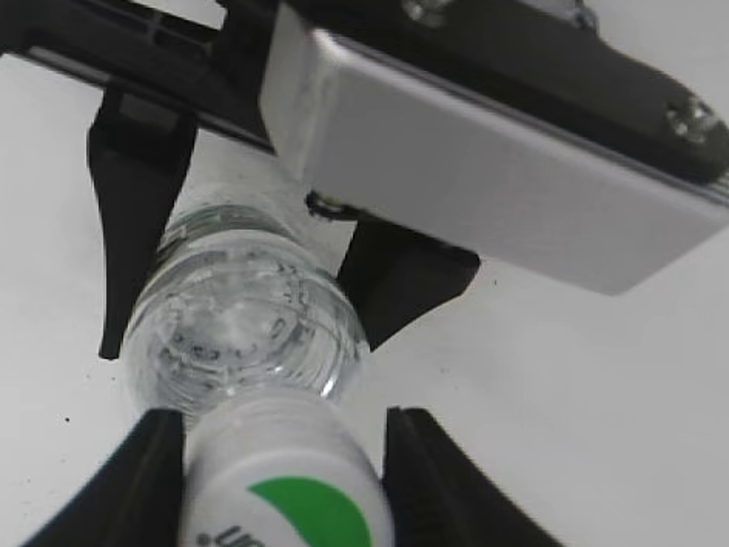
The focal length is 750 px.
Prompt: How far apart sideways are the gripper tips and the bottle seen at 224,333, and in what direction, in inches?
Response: Left 0.5 in

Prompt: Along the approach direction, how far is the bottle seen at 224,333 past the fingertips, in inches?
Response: About 1.8 in

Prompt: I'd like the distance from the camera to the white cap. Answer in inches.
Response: About 3.9 in

